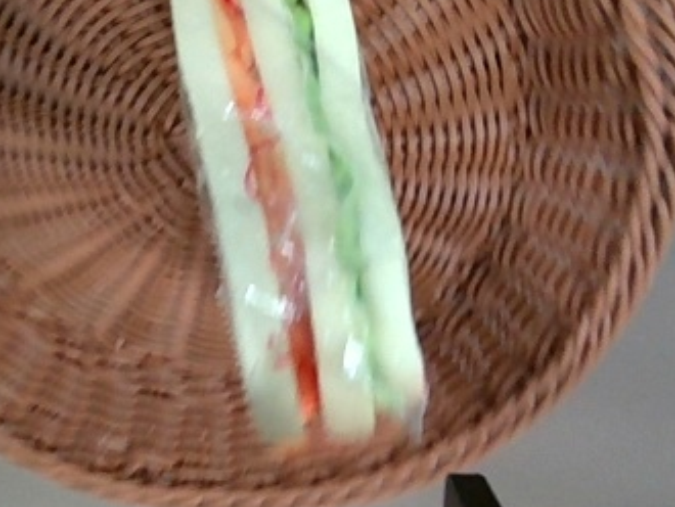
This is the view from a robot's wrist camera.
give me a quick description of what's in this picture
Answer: A plastic-wrapped sandwich with red and green fillings lies in a round brown woven basket, with a plain grey surface outside it.
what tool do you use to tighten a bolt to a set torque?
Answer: A torque wrench
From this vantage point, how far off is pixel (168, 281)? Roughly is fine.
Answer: The depth is 31 cm.
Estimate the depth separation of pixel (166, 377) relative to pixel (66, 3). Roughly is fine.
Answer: Around 8 cm deeper.
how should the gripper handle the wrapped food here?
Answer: Grip it gently with low force so the soft bread doesn't get crushed or the wrap torn.
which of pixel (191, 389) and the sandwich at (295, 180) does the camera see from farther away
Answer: Farther: pixel (191, 389)
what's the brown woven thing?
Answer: It's a round wicker-style basket.
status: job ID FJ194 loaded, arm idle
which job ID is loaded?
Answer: FJ194
